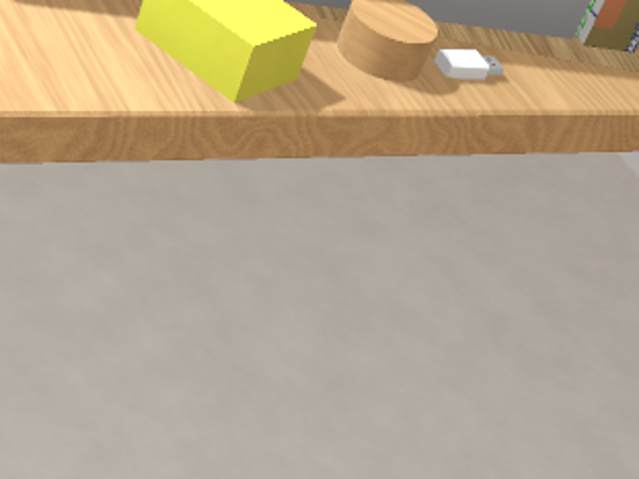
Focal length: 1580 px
is the block at 224,27 behind the surface at 477,313 depth-wise
Answer:
nope
How far does the camera sit from the surface at 253,165, in metres? Round it.
Answer:
Estimated at 2.2 m.
Is distance camera to the cylinder at 387,38 smaller than 2 m?
Answer:
yep
which is deeper the surface at 202,210 or the plug at 467,64
Answer:
The surface at 202,210 sits farther back.
1 m: is the surface at 475,173 farther than that from the camera?
Answer:
yep
camera to the surface at 387,288 distance pls
In metres, please. Round it.
Answer:
Around 2.0 m.
Estimate the distance between the camera and the surface at 261,163. In metres, please. Round it.
Answer:
It's 2.2 m away.
does the surface at 492,208 exceed 5 m in distance from the camera
Answer:
nope
